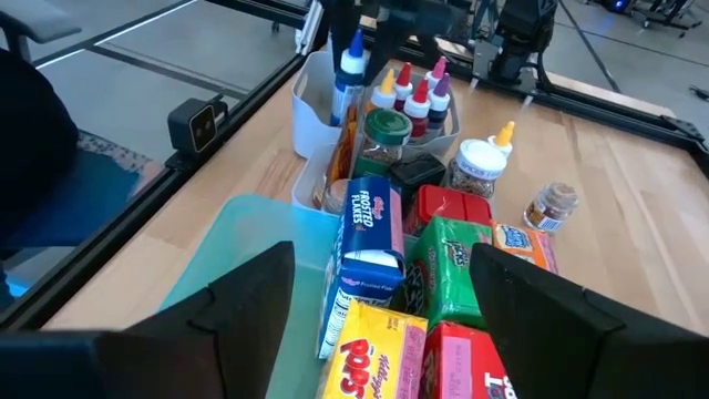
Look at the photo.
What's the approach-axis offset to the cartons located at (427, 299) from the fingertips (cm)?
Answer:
The cartons located at (427, 299): 9.1 cm.
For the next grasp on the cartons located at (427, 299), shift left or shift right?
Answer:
For the cartons located at (427, 299), it's right.
